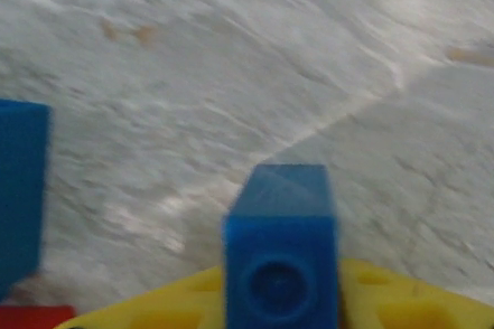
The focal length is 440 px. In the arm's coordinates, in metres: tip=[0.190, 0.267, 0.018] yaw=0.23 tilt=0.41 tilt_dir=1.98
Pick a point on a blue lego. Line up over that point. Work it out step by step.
Blue lego: pixel (279, 226)
Going straight down, the gripper lands at: (289, 281)
Offset right in the picture ≈ 0.001 m
Offset up in the picture ≈ 0.021 m
Picture right, in the arm's axes = (cos(yaw), sin(yaw)) = (cos(0.23), sin(0.23)) = (0.974, 0.228)
Picture up, in the arm's axes = (-sin(yaw), cos(yaw)) = (-0.228, 0.974)
Move = offset right × picture right + offset up × picture up = 0.001 × (0.974, 0.228) + 0.021 × (-0.228, 0.974) = (-0.004, 0.021) m
Target = tip + move = (0.190, 0.267) + (-0.004, 0.021) = (0.186, 0.288) m
Distance to move = √((-0.004)² + 0.021²) = 0.021 m
Lined up before moving (within 0.02 m)? 0.021 ≥ 0.02, so no
